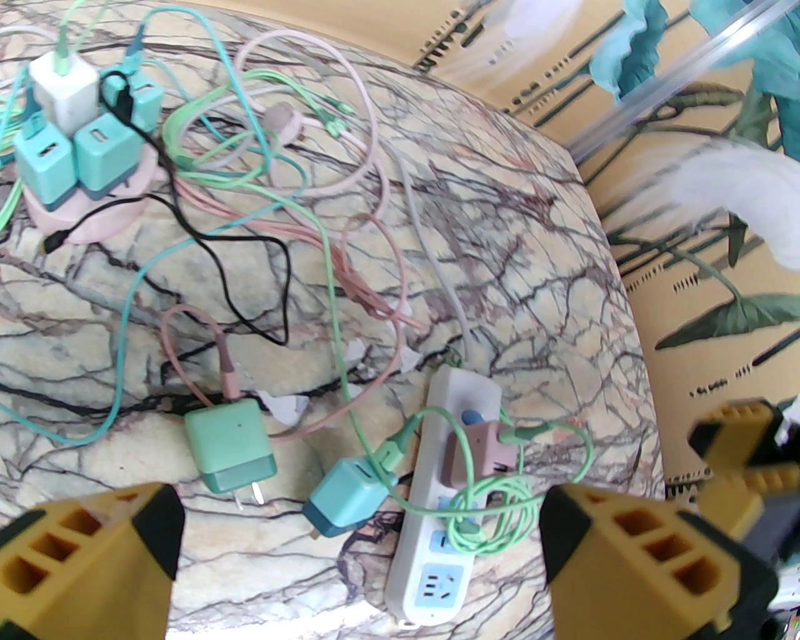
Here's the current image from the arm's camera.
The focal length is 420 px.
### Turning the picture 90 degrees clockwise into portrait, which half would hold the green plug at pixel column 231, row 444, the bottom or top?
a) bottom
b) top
b) top

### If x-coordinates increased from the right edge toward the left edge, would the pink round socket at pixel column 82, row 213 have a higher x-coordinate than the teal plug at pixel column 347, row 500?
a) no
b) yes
b) yes

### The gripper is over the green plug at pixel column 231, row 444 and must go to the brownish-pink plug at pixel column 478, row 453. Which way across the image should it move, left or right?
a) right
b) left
a) right

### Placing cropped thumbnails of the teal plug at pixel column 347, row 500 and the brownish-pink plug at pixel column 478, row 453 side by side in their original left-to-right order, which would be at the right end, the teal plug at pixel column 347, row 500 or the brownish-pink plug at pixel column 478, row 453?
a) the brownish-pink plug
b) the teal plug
a) the brownish-pink plug

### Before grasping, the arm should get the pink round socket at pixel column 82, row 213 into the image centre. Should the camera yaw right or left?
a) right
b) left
b) left

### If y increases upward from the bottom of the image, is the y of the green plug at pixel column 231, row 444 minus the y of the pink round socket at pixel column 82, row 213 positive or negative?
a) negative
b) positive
a) negative

